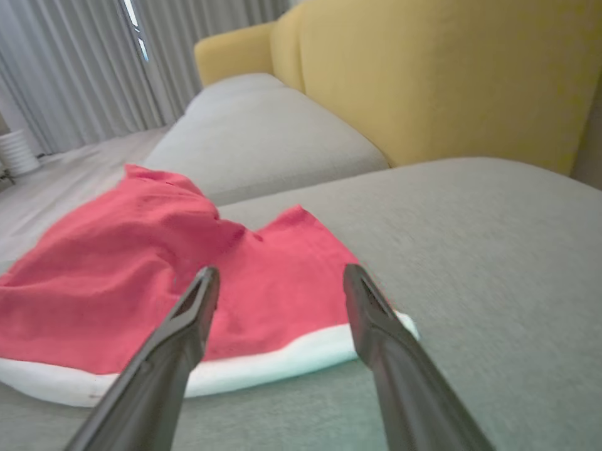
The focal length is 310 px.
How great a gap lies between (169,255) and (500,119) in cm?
53.6

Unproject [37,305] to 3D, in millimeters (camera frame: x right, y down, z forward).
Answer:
(-169, 51, 180)

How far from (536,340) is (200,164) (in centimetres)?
57.4

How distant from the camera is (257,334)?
0.180 m

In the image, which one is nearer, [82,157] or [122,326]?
[122,326]

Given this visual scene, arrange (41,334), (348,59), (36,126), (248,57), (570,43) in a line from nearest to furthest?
(41,334)
(570,43)
(348,59)
(248,57)
(36,126)

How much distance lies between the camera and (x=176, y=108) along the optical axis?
328.8 cm

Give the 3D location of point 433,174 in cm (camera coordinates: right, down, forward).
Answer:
(15.9, -6.1, 39.1)

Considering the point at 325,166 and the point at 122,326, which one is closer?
the point at 122,326

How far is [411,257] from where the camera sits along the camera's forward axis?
241 mm

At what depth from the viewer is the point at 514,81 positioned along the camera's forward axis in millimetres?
487

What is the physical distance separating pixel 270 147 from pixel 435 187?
357mm

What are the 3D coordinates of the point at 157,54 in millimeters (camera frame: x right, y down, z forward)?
(-1419, -1684, 3052)

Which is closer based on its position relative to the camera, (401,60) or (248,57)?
(401,60)

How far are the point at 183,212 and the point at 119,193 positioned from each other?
5.8cm

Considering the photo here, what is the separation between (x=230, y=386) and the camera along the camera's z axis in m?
0.160

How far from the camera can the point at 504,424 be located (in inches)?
5.39

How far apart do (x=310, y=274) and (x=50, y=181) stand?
276.1 cm

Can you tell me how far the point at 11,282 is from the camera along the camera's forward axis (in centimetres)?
18.7

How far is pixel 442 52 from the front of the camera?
0.469 metres

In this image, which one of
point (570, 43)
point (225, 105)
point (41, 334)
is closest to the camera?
point (41, 334)

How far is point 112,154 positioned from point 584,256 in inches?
118.91

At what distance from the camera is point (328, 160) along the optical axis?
22.61 inches
